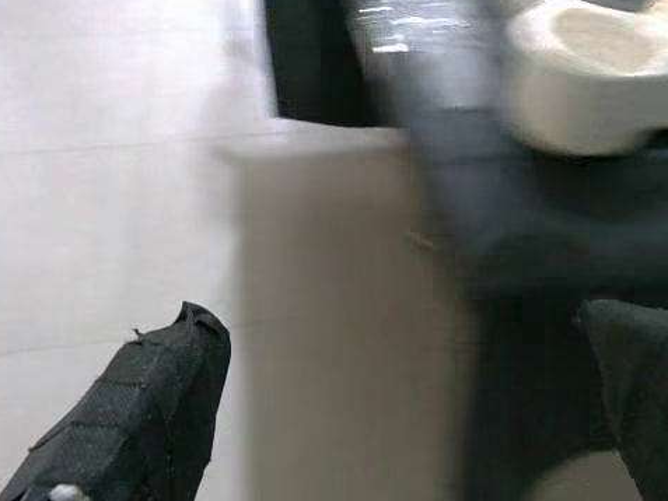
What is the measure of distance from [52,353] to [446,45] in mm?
743

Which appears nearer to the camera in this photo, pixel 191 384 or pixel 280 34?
pixel 191 384

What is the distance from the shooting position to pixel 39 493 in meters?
0.058

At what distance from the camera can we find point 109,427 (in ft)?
0.215

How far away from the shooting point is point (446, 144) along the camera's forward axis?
26.6 cm

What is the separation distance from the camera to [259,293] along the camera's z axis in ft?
2.883

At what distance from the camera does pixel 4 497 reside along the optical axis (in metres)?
0.060

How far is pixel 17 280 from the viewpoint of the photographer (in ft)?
2.942

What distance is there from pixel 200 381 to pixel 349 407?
0.747 meters

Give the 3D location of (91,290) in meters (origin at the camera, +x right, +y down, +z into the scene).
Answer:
(-0.366, 0.061, 0.885)

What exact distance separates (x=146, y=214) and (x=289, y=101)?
313 mm

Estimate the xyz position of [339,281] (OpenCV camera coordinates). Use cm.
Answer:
(1.0, 4.9, 88.7)

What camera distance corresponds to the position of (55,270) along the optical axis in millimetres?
904

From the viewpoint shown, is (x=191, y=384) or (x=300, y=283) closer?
(x=191, y=384)

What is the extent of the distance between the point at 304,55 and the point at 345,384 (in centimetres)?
48.0

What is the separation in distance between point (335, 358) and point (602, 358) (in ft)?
2.449

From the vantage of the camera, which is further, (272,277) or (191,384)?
(272,277)

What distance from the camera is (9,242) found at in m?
0.932

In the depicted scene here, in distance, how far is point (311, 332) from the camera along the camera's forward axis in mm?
845

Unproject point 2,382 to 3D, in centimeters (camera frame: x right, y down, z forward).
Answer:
(-46.8, 18.8, 82.5)

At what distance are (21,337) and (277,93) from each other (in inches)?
20.45
